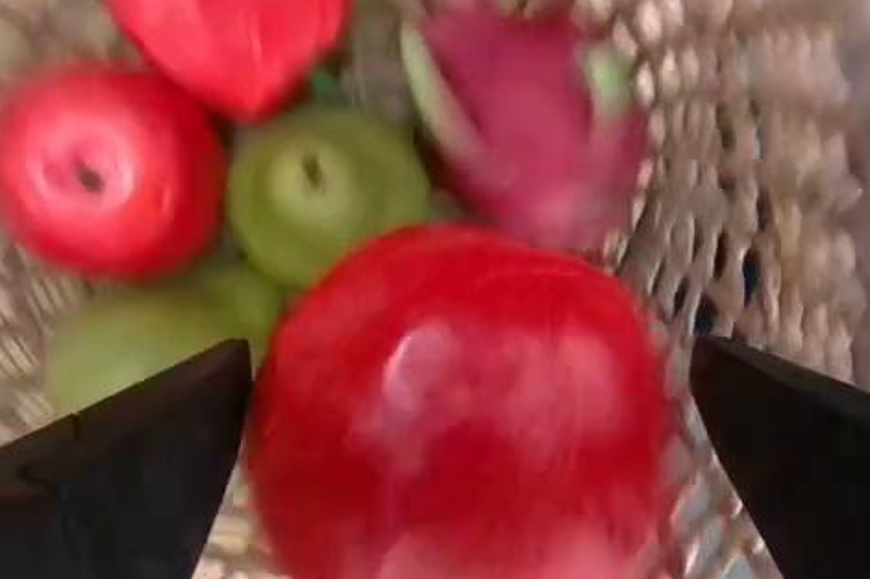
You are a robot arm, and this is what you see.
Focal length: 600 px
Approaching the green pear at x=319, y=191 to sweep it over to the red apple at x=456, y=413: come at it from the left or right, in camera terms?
left
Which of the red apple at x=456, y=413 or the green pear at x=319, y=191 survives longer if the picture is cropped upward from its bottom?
the green pear
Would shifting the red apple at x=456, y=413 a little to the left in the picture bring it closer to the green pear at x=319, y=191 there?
yes
